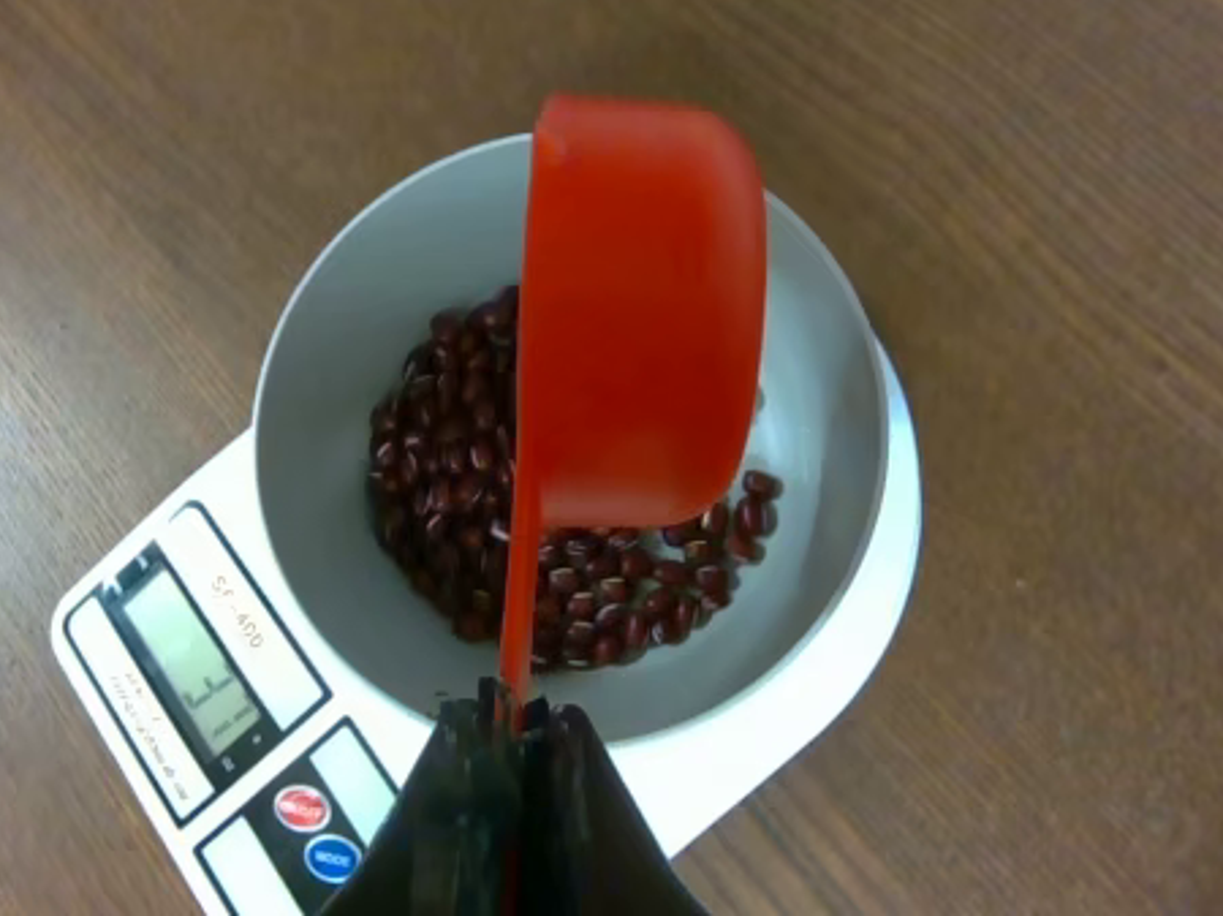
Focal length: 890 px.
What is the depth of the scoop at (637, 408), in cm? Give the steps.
Physical span: about 2.8 cm
Edge pixels: (518, 400), (751, 416)
Apparent span = sqrt((751 - 518)^2 + (416 - 400)^2) = 234 px
Distance = focal length * physical span / apparent span = 890 * 2.8 / 234 = 10.6 cm
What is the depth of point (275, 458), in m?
0.177
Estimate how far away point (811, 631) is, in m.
0.151
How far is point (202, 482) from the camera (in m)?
0.244
